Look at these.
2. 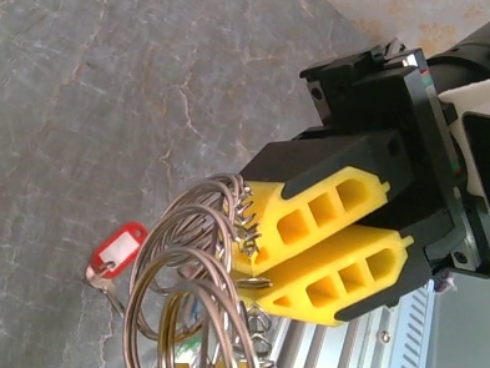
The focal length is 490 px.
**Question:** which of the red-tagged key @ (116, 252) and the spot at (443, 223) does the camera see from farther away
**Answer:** My answer is the red-tagged key @ (116, 252).

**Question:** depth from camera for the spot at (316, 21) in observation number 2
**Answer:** About 23.8 in.

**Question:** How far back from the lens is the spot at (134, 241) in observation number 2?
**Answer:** 12.7 in, roughly.

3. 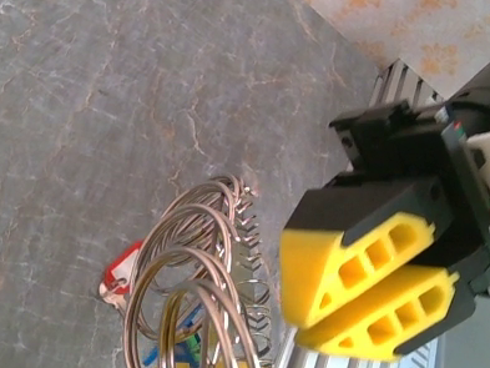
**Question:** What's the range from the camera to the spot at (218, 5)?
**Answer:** 21.5 in.

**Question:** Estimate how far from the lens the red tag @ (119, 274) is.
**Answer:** That's 12.7 in.

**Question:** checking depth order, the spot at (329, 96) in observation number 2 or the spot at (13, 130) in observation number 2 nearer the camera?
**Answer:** The spot at (329, 96) in observation number 2 is nearer.

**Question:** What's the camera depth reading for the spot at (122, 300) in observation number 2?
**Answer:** The depth is 11.9 in.

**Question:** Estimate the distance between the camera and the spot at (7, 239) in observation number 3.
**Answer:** That's 11.5 in.

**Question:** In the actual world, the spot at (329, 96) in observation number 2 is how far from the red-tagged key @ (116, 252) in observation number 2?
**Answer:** Looks like 6.9 in.

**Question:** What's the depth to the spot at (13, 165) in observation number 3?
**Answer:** I'd estimate 12.5 in.

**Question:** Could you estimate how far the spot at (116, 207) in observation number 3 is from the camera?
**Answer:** About 13.7 in.

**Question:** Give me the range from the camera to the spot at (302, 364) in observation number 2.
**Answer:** The camera is 14.4 in from the spot at (302, 364) in observation number 2.

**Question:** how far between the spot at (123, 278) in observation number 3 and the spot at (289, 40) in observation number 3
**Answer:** Around 15.0 in.

